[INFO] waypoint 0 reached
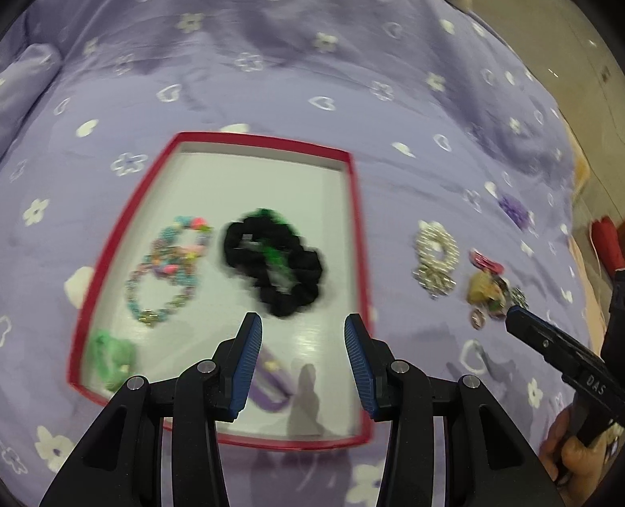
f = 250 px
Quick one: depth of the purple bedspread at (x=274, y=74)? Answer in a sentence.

Seen from the camera, the purple bedspread at (x=274, y=74) lies at a depth of 32.8 centimetres.

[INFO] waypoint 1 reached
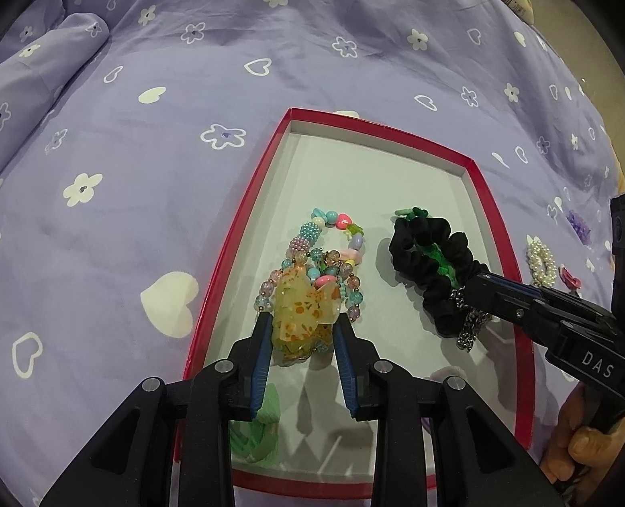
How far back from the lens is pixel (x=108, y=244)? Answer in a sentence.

Pixel (x=108, y=244) appears at a camera distance of 13.0 centimetres.

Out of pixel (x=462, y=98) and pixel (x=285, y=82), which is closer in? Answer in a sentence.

Of pixel (x=285, y=82) and pixel (x=462, y=98), the one nearer the lens is pixel (x=285, y=82).

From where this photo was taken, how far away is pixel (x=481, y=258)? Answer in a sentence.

The camera is separated from pixel (x=481, y=258) by 18.5 centimetres.

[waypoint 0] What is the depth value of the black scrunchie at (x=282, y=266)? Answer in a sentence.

The black scrunchie at (x=282, y=266) has a depth from the camera of 18.7 centimetres.

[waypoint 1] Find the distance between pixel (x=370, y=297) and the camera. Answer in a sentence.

The distance from the camera to pixel (x=370, y=297) is 15.3 centimetres.

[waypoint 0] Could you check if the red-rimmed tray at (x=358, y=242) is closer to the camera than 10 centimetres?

no

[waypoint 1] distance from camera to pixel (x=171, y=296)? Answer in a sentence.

Looking through the camera, pixel (x=171, y=296) is about 12.5 centimetres away.

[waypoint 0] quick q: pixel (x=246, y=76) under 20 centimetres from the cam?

no

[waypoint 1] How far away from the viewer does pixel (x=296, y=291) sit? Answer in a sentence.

The distance between the lens and pixel (x=296, y=291) is 11.4 centimetres.

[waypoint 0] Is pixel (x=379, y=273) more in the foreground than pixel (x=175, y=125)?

yes

